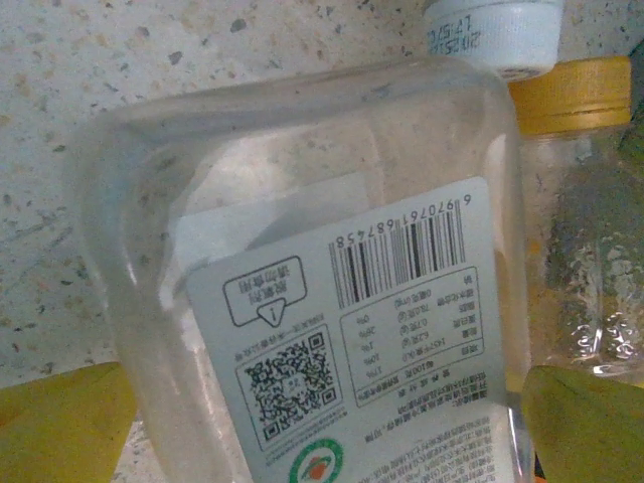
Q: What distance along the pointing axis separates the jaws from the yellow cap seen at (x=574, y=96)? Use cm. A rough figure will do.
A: 4 centimetres.
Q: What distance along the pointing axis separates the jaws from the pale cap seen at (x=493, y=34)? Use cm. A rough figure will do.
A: 3 centimetres.
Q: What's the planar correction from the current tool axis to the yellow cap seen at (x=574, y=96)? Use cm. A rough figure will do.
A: Right 6 centimetres, then up 6 centimetres.
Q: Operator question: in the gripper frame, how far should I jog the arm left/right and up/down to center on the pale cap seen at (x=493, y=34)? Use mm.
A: Right 35 millimetres, then up 74 millimetres.
